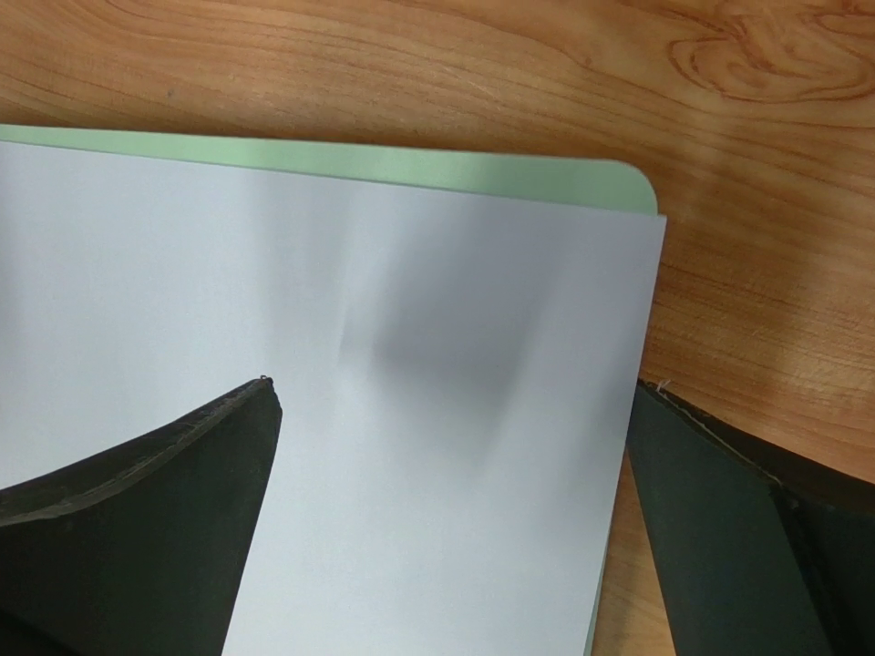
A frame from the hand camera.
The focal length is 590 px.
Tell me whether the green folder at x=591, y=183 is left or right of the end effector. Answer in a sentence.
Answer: I'm going with right.
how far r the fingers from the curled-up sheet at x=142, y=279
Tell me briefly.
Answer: roughly 132 millimeters
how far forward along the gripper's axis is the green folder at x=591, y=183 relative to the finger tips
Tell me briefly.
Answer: Something like 46 millimeters.
